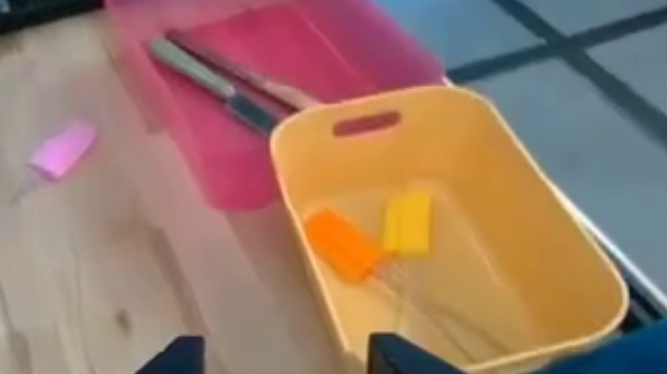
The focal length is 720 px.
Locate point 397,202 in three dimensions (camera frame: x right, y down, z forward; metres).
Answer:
(0.043, 0.011, 0.514)

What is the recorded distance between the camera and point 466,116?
1.609ft

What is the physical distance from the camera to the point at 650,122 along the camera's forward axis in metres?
2.000

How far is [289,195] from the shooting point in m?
0.448

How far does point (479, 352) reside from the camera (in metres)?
0.433

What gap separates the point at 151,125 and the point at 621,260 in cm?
35.5

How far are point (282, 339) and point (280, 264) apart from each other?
6.0cm

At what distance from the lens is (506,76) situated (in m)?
2.128

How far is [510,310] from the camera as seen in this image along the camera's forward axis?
45.5 cm

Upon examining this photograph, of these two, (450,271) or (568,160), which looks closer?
(450,271)

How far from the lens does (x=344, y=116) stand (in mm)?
480

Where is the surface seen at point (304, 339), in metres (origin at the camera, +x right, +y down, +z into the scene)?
(-0.018, 0.094, 0.440)

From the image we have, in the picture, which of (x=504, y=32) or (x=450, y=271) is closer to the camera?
(x=450, y=271)

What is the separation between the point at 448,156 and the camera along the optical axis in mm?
512

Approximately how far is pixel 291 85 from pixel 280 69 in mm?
24

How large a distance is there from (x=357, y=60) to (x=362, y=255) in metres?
0.215

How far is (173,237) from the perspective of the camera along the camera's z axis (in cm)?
49.4

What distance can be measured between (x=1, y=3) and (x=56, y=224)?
11.25 inches

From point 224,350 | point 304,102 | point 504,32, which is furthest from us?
point 504,32

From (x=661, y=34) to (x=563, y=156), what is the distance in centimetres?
65.9

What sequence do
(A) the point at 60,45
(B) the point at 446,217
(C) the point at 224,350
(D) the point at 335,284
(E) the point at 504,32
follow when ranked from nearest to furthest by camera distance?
(C) the point at 224,350 < (D) the point at 335,284 < (B) the point at 446,217 < (A) the point at 60,45 < (E) the point at 504,32

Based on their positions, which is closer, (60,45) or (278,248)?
(278,248)

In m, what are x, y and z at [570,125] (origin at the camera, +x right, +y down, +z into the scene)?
(0.600, -0.155, 1.984)
